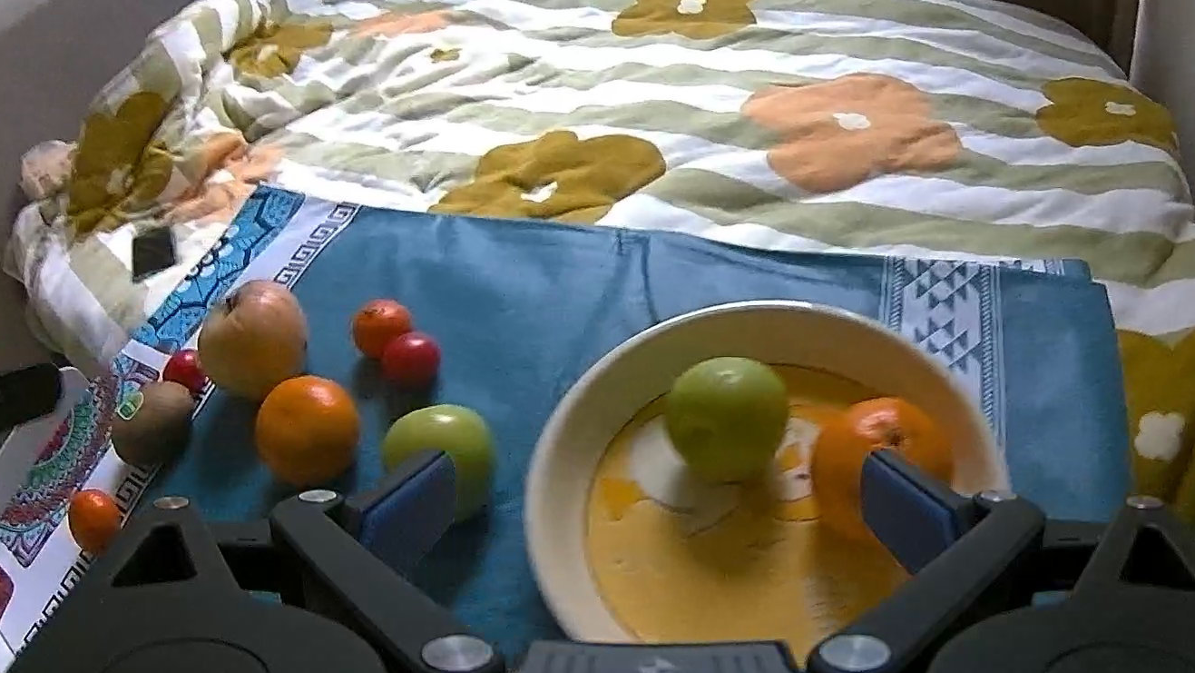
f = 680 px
the green apple at pixel [727, 412] - width ... 5.1 cm
the yellow bowl or the green apple at pixel [727, 412] farther away ... the yellow bowl
